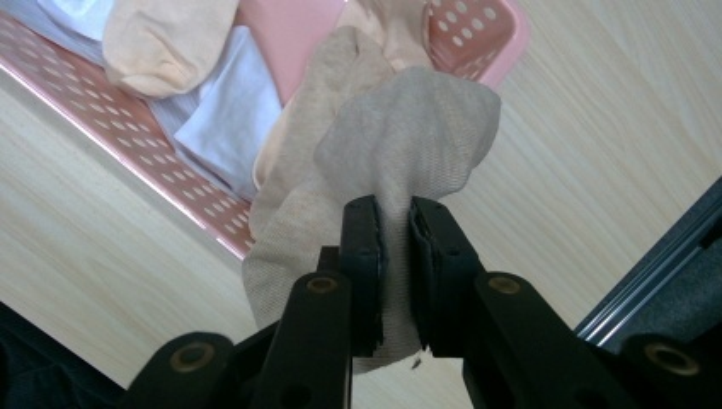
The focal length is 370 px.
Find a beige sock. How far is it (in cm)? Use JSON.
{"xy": [164, 36], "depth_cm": 23.7}
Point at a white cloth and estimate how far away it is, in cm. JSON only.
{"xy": [218, 140], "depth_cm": 24.6}
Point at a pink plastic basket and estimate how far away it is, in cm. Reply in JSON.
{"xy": [477, 28], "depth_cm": 23.7}
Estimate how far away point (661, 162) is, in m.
0.32
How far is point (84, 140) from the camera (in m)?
0.27
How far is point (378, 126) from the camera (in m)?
0.14
